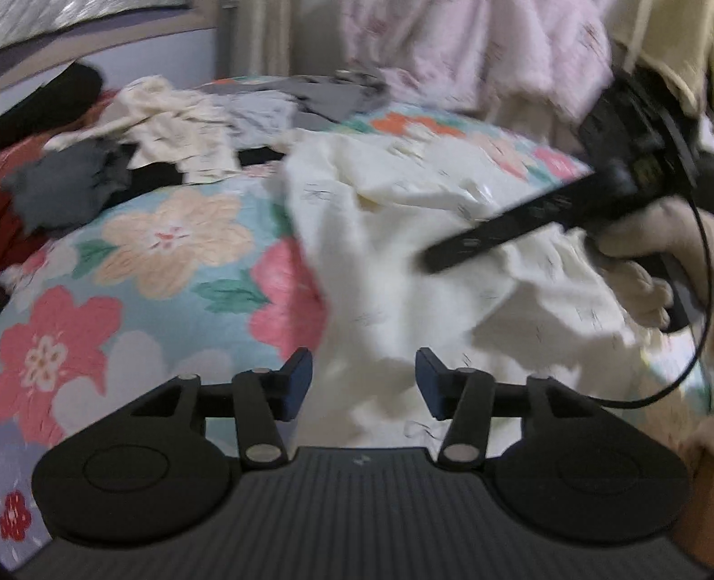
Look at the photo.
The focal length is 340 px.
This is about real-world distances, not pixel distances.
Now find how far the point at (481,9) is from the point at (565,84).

31.8 centimetres.

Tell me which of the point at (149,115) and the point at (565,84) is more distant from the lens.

The point at (565,84).

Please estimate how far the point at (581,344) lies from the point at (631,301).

12.1 centimetres.

